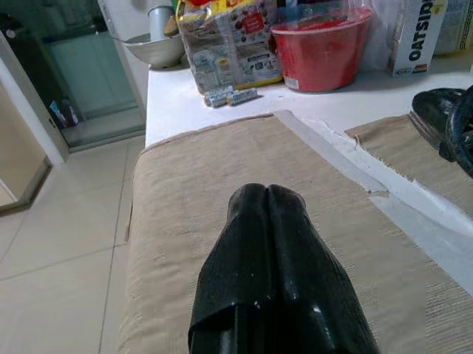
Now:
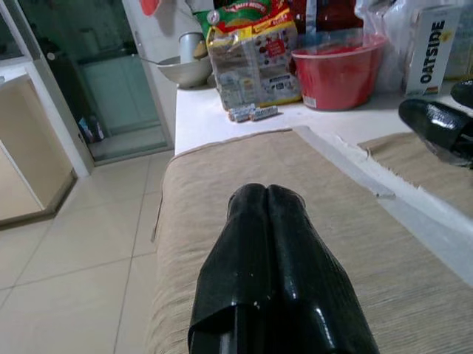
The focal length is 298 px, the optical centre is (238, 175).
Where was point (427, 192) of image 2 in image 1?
[423, 186]
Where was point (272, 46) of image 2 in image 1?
[249, 20]
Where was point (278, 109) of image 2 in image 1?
[258, 92]
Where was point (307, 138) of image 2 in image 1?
[290, 124]
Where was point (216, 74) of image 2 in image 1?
[188, 54]
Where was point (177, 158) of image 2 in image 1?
[148, 151]
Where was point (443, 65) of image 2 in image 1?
[434, 40]
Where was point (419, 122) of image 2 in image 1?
moved
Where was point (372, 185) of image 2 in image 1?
[363, 179]
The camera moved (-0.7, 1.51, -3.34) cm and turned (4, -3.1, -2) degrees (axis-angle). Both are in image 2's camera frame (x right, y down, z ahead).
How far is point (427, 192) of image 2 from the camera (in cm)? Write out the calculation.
Match in image 1: (423, 186)
Lens distortion: small
Corrected for the turn = (423, 186) rotated by (-4, 3.1, 2) degrees = (446, 215)
Parallax in y = 215 - 192 = 23 px
Pixels from centre = 215 - 175 = 40 px
Depth = (focal length * move down - pixels from centre * move ahead) / parallax = (298 * 1.51 - 40 * (-3.34)) / 23 = (449.98 - (-133.6)) / 23 = 583.58 / 23 = 25.4 cm
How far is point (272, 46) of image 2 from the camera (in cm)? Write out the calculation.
Match in image 1: (249, 20)
Lens distortion: small
Corrected for the turn = (249, 20) rotated by (-4, 3.1, 2) degrees = (269, 46)
Parallax in x = 269 - 272 = -3 px, too small to triangulate
Estimated depth ≈ 47.4 cm
